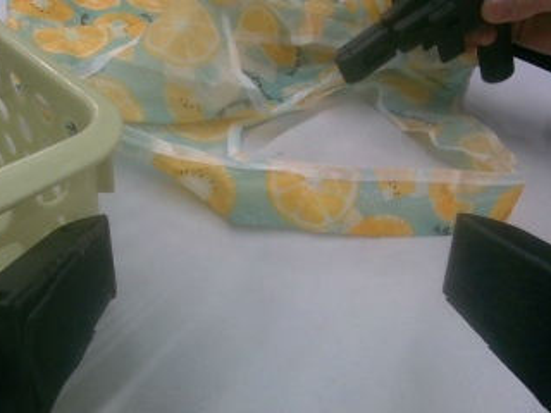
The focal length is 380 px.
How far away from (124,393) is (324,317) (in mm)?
88

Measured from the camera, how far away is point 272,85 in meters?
0.289

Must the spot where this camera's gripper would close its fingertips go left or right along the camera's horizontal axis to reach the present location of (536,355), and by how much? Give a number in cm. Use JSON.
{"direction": "right", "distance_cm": 4.8}

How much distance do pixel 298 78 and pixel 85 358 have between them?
0.840 ft

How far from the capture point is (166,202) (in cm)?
18.9

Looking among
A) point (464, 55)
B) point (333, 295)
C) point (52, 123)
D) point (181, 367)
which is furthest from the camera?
point (464, 55)

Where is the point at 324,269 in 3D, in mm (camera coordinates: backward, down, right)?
(-188, 31, 24)

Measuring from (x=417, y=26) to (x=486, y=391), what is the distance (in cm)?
22.7

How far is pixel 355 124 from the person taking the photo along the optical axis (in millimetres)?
286

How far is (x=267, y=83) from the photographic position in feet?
0.942

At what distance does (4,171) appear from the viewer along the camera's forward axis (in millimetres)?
73

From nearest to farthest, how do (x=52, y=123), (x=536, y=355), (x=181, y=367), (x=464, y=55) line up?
(x=536, y=355), (x=52, y=123), (x=181, y=367), (x=464, y=55)

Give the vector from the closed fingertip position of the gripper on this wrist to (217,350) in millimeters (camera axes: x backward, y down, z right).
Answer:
(-32, 49, -23)

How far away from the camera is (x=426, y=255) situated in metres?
0.214

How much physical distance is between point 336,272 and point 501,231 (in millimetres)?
111

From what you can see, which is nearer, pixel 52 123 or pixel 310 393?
pixel 52 123

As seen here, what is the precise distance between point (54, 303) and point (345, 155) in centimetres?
22.0

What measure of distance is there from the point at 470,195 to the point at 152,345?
19.2cm

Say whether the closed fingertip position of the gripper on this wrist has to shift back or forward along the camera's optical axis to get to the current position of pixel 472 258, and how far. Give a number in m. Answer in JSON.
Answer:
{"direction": "back", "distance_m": 0.028}

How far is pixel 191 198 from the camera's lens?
19.5cm

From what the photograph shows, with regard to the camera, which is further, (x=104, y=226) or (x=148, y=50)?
(x=148, y=50)

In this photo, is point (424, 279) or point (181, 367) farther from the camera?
point (424, 279)

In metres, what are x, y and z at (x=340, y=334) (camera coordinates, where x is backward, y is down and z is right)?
(-0.166, 0.056, 0.028)

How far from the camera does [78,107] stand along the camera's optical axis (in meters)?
0.099

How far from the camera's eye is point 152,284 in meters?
0.157

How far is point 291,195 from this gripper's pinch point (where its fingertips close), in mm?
85

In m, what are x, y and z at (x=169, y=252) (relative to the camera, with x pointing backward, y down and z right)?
(-0.170, 0.021, -0.049)
